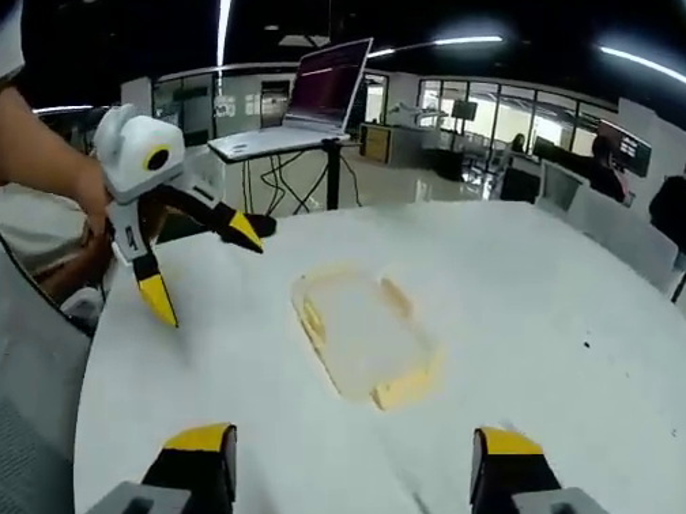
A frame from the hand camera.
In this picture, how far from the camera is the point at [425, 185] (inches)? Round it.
The depth of the point at [425, 185] is 154 in.
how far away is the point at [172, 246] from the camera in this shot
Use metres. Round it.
In this image, the depth of the point at [172, 246] is roughly 0.44 m.
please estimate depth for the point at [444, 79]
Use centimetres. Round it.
The camera sees the point at [444, 79] at a depth of 494 cm.
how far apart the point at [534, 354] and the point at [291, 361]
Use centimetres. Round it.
The vector from the point at [534, 354] to the point at [291, 361] has a length of 27 cm.
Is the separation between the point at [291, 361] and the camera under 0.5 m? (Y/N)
Y.
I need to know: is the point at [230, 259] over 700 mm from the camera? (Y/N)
N.
